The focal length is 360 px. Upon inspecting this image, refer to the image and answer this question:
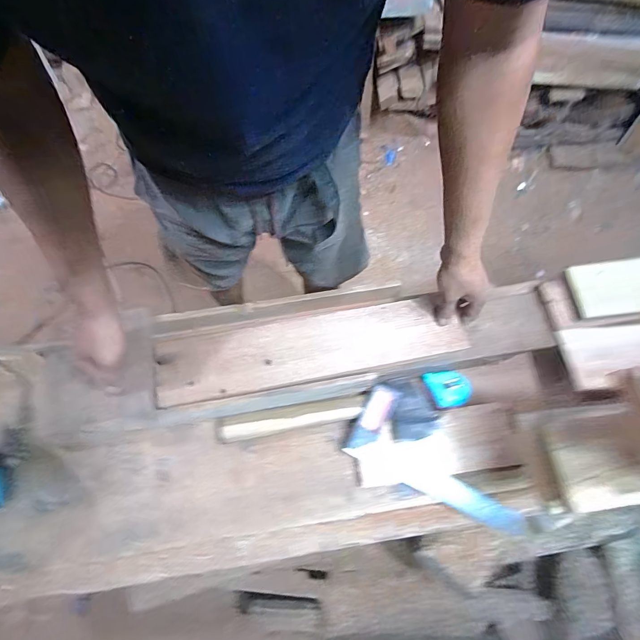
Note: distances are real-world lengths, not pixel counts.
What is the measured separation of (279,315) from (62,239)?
0.312 metres

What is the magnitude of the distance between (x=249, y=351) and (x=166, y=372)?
134mm

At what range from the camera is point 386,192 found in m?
1.590

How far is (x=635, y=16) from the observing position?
1475 millimetres

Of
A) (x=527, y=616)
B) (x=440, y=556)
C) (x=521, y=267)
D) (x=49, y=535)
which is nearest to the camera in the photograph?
(x=49, y=535)

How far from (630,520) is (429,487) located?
46.0 cm

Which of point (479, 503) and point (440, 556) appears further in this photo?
point (440, 556)

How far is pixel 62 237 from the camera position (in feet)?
1.372

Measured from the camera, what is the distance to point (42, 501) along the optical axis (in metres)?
0.542

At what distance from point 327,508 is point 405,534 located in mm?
149

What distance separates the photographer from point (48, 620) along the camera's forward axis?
120.7 cm

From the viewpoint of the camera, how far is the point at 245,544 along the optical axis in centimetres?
56.2

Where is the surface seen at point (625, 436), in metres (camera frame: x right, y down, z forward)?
(0.413, 0.159, 0.488)

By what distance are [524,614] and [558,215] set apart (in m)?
1.487

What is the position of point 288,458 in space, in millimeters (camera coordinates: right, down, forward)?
(-57, 245, 611)

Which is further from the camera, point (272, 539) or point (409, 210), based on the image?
point (409, 210)

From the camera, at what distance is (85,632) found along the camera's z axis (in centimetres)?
127.3

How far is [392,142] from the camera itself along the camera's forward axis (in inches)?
63.56

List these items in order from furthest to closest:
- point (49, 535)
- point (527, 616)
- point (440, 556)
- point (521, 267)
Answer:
point (521, 267) > point (527, 616) > point (440, 556) > point (49, 535)

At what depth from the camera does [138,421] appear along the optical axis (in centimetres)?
51.6

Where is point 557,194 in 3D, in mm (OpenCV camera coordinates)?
(1037, -545, 1639)

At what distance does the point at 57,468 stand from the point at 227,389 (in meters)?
0.327
